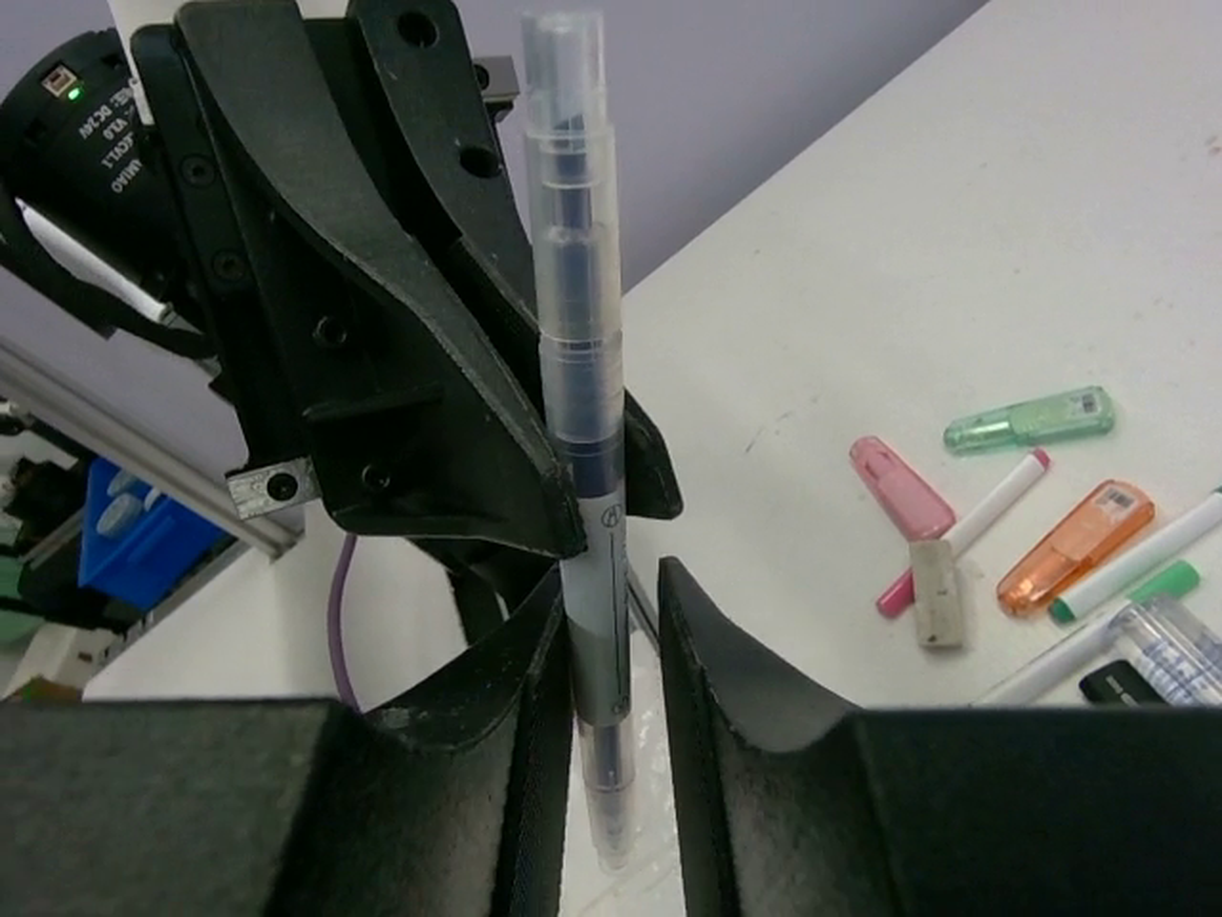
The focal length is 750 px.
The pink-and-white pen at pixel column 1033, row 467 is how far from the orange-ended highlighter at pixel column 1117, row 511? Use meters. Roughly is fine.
Straight line: 0.05 meters.

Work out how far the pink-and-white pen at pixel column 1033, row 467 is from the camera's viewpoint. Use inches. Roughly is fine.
I'd say 16 inches.

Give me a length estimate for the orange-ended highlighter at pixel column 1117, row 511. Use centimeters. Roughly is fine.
Around 9 centimeters, longest side.

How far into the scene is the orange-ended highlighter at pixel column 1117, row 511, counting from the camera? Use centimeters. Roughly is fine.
36 centimeters from the camera.

